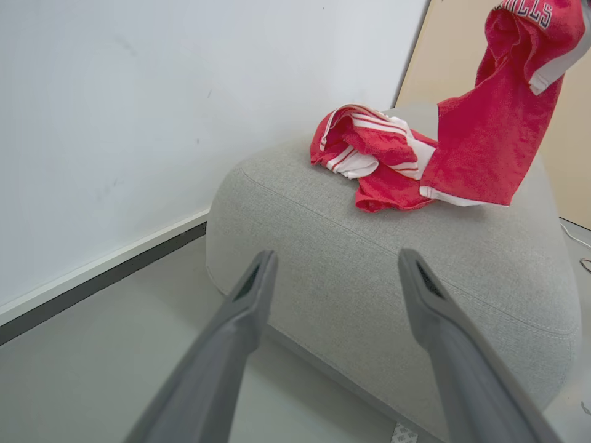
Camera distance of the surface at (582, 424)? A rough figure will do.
Estimated at 53 centimetres.
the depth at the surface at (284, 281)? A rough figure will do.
That's 43 centimetres.
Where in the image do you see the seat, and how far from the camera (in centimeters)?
(367, 277), 36 centimetres
